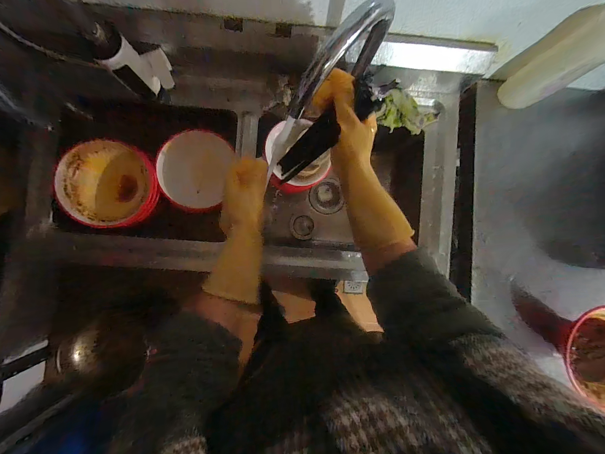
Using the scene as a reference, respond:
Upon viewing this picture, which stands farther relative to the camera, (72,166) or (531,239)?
(531,239)

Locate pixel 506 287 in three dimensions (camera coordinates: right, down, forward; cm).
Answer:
(47.6, 14.1, 59.7)

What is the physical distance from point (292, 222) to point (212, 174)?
10.64 inches

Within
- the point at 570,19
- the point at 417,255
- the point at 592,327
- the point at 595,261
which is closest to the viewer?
the point at 417,255

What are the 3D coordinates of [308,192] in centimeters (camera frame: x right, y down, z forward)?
(1.8, -10.9, 80.6)

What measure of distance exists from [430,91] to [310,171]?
12.92 inches

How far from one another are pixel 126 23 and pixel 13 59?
0.992 feet

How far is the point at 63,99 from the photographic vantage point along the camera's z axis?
0.65 metres

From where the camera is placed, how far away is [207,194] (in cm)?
72.2

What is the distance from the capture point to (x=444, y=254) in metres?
0.60

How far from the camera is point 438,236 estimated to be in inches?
23.93

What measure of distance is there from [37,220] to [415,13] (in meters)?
0.94

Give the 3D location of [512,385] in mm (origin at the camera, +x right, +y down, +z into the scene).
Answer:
(169, 127, 206)

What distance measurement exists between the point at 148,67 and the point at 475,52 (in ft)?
2.18

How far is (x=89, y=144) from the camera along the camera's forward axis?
2.012 feet

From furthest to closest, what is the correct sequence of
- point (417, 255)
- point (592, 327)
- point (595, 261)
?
point (595, 261)
point (592, 327)
point (417, 255)

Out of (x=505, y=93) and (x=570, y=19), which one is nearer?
(x=570, y=19)

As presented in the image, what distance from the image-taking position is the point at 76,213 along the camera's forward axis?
0.59 metres

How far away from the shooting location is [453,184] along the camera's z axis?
61.4 cm

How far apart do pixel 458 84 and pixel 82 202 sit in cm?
91.0

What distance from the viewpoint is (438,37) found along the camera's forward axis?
50.2cm

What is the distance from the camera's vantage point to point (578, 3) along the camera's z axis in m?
0.42

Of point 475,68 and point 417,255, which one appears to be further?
point 475,68
